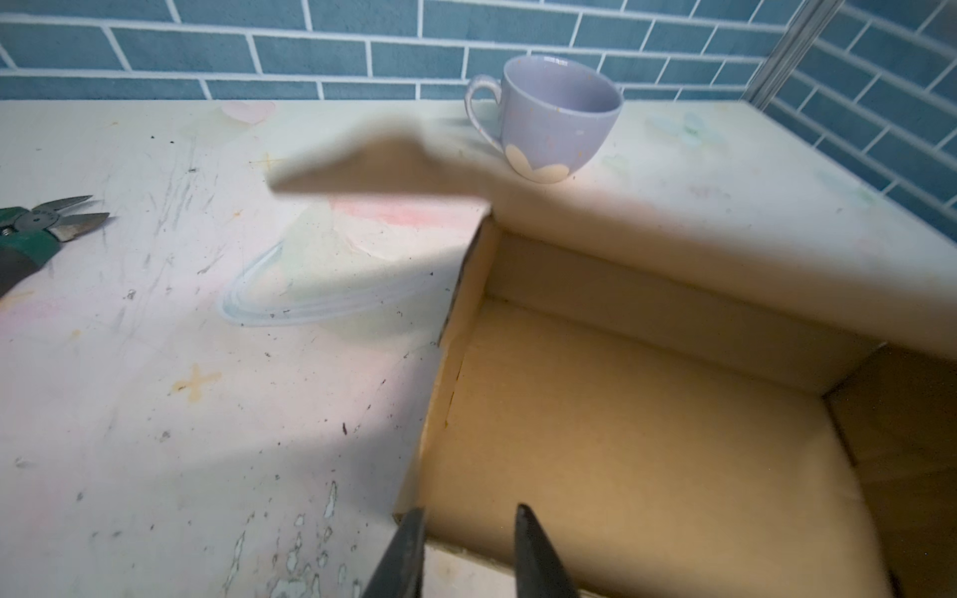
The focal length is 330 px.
To center the cup on the tool axis, the gripper moves 8 centimetres to the right and 10 centimetres up.
Along the gripper's pointing direction, the cup lies ahead of the fingertips by 27 centimetres.
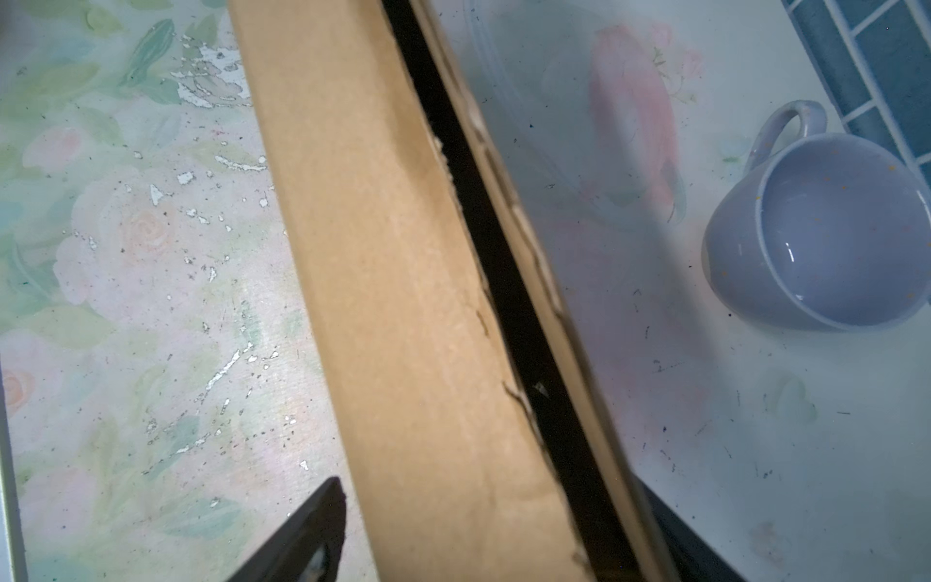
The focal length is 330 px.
To center the cup at (825, 237) on the tool axis, the gripper moves 27 centimetres to the right and 2 centimetres up.
Along the gripper's pointing direction, the cup at (825, 237) lies ahead of the fingertips by 18 centimetres.
